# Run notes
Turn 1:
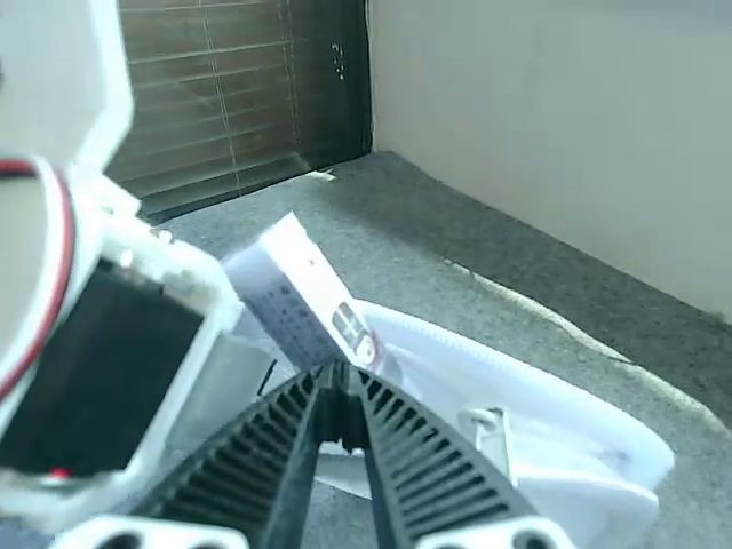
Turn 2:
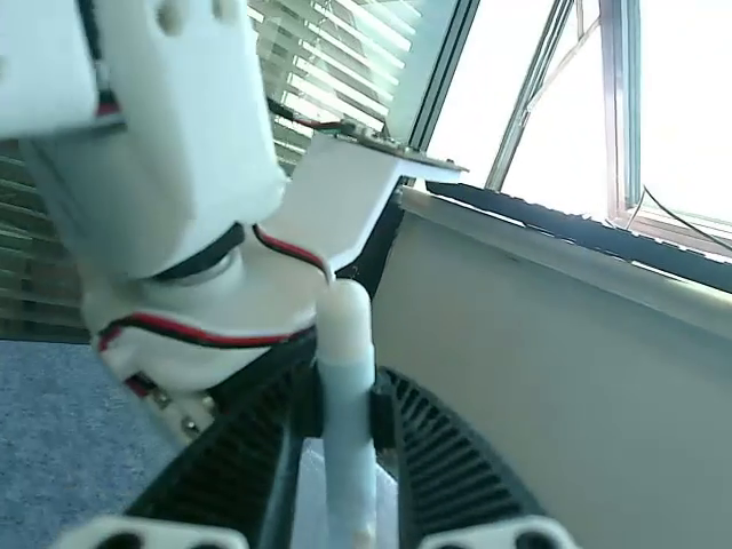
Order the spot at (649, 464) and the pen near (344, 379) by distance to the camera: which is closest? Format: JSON {"result": "pen near (344, 379)"}
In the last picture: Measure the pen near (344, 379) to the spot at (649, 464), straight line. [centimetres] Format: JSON {"result_cm": 39.9}
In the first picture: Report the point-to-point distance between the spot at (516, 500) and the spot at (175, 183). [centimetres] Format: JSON {"result_cm": 57.0}
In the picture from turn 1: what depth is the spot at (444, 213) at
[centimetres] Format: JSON {"result_cm": 51.3}
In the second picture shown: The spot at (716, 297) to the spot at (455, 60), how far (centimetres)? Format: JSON {"result_cm": 44.6}
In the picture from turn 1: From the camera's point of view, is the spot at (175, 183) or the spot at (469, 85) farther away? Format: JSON {"result": "spot at (175, 183)"}
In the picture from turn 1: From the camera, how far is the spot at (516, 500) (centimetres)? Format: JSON {"result_cm": 8.3}
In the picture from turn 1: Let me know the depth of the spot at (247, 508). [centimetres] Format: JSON {"result_cm": 8.2}
